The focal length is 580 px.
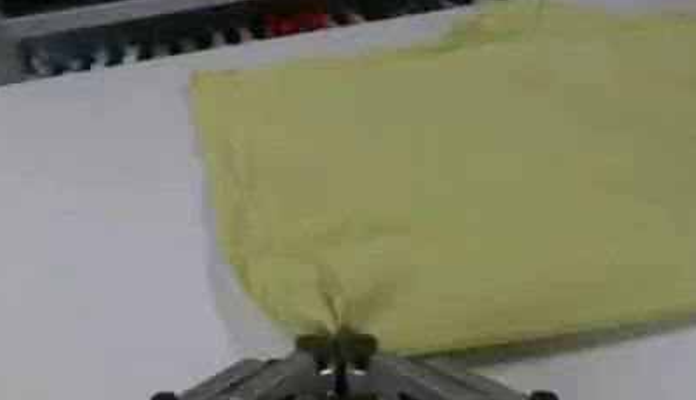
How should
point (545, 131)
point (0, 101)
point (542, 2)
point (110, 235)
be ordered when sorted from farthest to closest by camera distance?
point (542, 2), point (0, 101), point (545, 131), point (110, 235)

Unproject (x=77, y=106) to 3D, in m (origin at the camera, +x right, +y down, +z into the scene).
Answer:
(-0.256, -0.088, 0.523)

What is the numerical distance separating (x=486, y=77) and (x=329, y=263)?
277 mm

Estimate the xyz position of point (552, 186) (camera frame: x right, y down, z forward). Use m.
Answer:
(0.121, -0.008, 0.353)

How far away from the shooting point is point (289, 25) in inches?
55.14

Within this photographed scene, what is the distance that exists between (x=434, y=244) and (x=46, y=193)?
27.3cm

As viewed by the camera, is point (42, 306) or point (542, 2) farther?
point (542, 2)

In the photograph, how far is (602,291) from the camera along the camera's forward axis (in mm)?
275

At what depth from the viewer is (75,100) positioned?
1.771 ft

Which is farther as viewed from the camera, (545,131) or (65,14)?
(65,14)

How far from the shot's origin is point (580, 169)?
0.369 metres

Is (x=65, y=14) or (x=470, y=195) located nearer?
(x=470, y=195)

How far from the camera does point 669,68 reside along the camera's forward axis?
0.500m

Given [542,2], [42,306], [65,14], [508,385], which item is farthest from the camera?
[65,14]

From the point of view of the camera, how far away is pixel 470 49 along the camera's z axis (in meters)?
0.560

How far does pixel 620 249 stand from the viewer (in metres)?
0.301

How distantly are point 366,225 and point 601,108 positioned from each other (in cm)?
22.7

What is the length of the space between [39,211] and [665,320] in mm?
365

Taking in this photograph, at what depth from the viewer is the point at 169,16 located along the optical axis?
145.2 centimetres

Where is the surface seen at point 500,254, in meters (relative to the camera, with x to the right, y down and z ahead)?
(0.077, 0.028, 0.300)

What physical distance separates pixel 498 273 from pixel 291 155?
0.178 meters

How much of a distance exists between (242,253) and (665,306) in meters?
0.204

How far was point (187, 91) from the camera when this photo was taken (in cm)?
53.6
